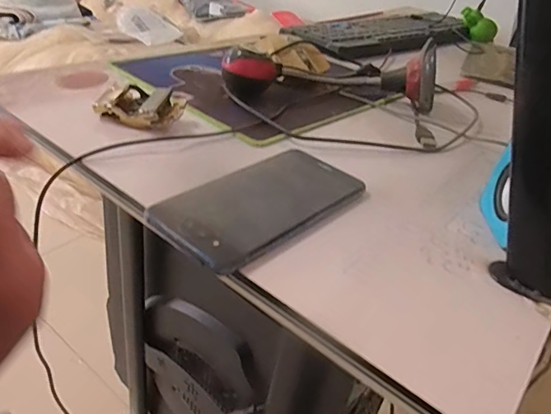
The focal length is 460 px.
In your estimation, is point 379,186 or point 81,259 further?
point 81,259

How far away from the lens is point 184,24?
195.2 centimetres

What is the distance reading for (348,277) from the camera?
0.268 m

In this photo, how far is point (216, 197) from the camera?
0.304 m

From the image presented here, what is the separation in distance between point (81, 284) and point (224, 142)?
1.058m

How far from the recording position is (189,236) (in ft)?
0.873

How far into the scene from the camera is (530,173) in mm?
259

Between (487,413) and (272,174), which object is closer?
(487,413)

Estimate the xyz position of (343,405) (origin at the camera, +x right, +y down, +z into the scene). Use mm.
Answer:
(66, 193, 450)

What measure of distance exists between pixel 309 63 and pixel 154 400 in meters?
0.563

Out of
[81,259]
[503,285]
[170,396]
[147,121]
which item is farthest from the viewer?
[81,259]

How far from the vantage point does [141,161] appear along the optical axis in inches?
14.24

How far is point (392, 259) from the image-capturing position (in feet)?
0.941

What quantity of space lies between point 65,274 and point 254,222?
113.3 centimetres

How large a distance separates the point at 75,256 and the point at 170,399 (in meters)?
0.688

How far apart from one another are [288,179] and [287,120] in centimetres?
13.4

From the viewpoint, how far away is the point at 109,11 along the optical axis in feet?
7.024

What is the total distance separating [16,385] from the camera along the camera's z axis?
0.822 meters

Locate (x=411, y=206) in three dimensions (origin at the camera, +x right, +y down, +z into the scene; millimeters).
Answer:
(100, 0, 345)

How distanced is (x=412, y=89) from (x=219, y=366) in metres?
0.389

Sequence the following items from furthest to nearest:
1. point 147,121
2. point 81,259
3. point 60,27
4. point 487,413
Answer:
point 60,27, point 81,259, point 147,121, point 487,413

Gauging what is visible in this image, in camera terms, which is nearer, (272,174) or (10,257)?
(10,257)

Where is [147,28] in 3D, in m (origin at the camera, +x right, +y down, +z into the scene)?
(-0.473, -0.655, 1.670)
